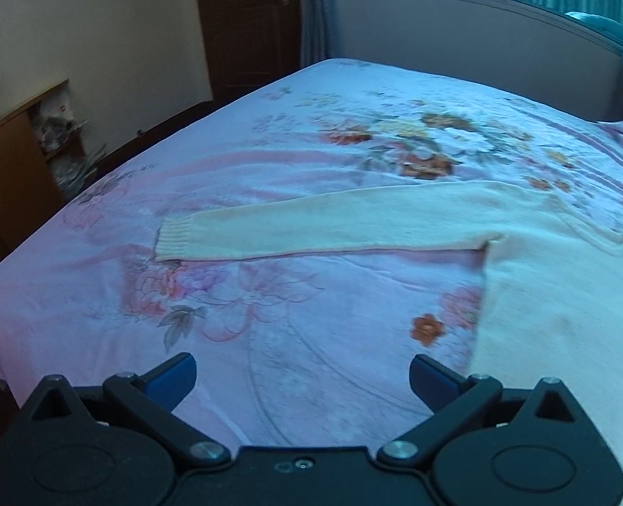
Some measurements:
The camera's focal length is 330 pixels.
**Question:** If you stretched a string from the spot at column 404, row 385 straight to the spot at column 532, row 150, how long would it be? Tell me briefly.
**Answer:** About 59.8 cm apart.

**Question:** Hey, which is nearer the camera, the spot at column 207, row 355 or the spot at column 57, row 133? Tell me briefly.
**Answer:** The closer one is the spot at column 207, row 355.

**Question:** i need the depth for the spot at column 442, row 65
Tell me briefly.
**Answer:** Roughly 155.7 cm.

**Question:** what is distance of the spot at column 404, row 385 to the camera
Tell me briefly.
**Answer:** It's roughly 23.1 cm from the lens.

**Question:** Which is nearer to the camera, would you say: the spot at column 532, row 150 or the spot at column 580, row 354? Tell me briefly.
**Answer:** The spot at column 580, row 354 is nearer.

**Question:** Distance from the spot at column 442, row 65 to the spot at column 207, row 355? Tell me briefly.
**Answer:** Estimated: 194.0 cm.

